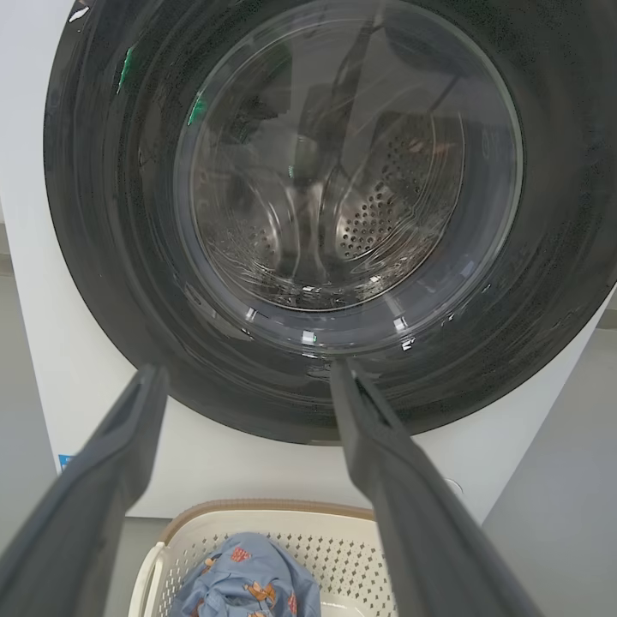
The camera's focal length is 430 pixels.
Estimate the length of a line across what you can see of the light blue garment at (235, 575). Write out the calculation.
Real size ≈ 12.6 cm
Edges: (188, 575), (310, 575)
Apparent size = 310 − 188 = 122 px
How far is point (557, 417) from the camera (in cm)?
81.9
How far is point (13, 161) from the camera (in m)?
0.328
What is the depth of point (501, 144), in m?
0.326
